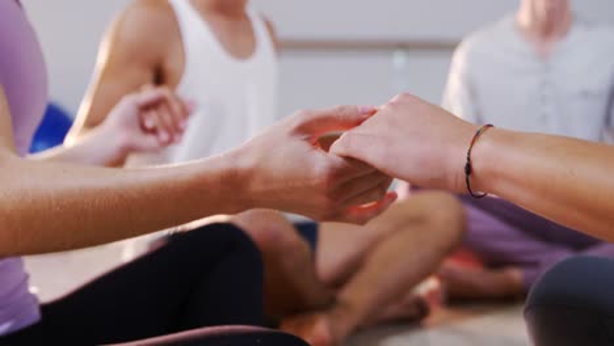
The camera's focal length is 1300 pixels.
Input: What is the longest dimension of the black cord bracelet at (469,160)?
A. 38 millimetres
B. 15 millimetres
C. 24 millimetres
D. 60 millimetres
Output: D
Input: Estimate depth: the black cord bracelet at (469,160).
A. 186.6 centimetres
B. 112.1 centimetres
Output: B
